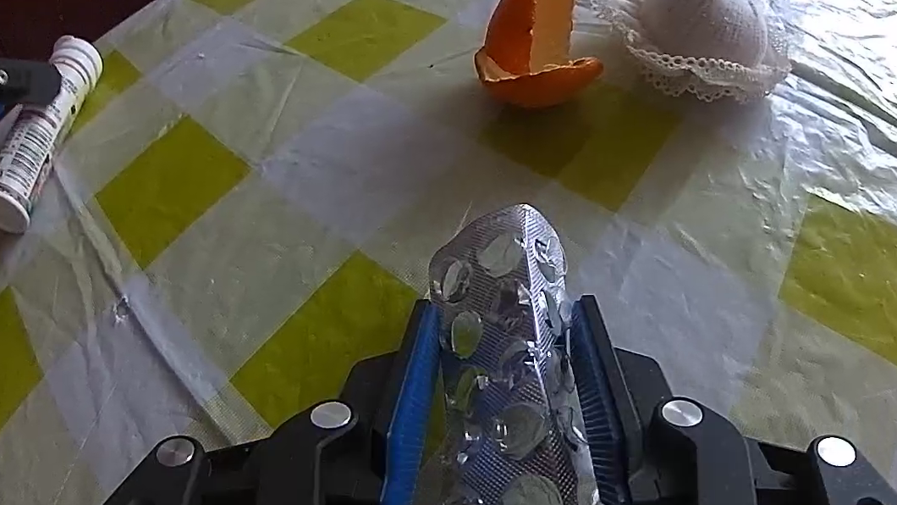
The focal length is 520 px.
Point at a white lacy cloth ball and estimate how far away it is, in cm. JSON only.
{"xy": [702, 35], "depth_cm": 16.6}
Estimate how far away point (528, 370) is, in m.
0.104
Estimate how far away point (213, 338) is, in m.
0.129
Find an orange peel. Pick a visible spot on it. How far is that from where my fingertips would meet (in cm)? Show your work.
Where the fingertips would meet: pixel (506, 334), depth ≈ 12.9 cm
Orange peel: pixel (537, 43), depth ≈ 17.3 cm
Forward = object depth - fingertip depth = 17.3 - 12.9 = 4.4 cm
Right of the fingertips ≈ 1.1 cm
Down from the fingertips ≈ -8.7 cm
Distance = sqrt(forward^2 + right^2 + down^2) = sqrt(4.4^2 + 1.1^2 + (-8.7)^2) = 9.8 cm
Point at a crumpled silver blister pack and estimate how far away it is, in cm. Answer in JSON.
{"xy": [520, 399], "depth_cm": 10.1}
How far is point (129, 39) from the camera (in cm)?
23.7
